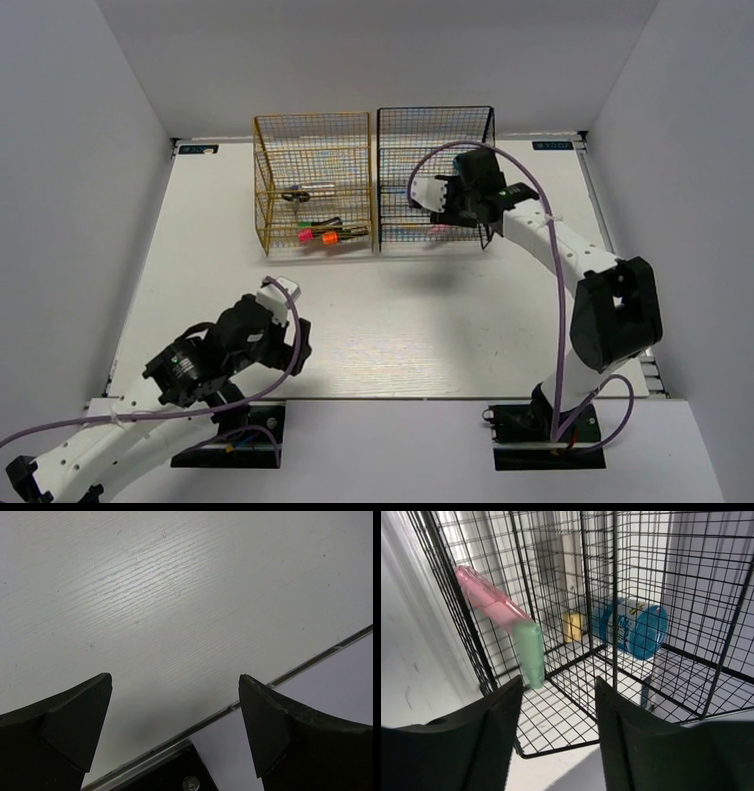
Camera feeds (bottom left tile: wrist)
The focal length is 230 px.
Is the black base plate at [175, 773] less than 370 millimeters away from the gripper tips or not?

yep

